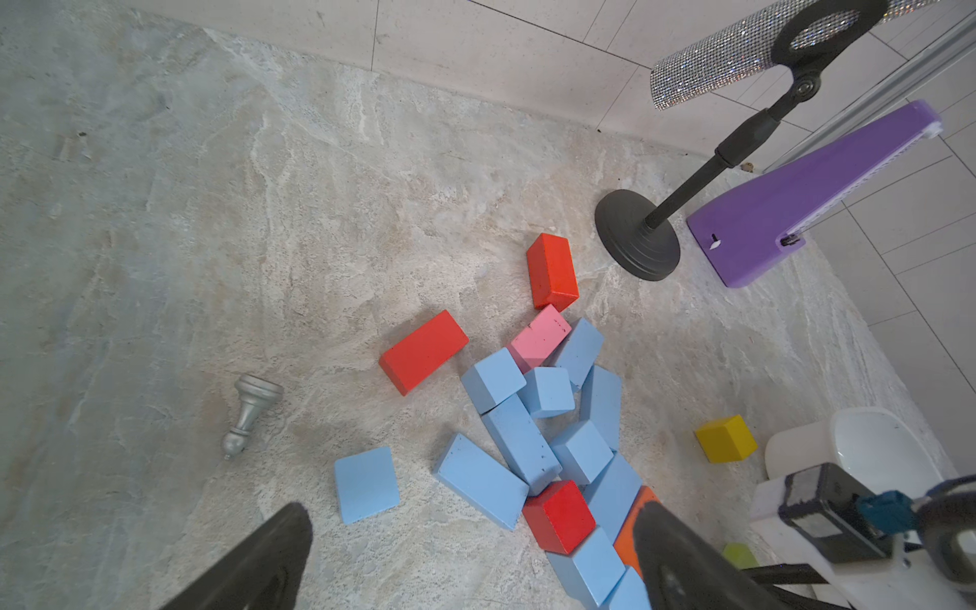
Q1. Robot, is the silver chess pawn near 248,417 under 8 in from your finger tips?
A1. Yes

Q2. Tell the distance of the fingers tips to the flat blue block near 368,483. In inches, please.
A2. That's about 4.0 in.

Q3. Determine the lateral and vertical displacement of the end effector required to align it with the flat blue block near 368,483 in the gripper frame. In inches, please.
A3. To line the gripper up with the flat blue block near 368,483 in its own frame, it should move 2.1 in left and 2.4 in down.

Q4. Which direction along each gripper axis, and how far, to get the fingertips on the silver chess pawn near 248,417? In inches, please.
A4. It's 4.8 in left, 1.5 in down and 3.1 in forward.

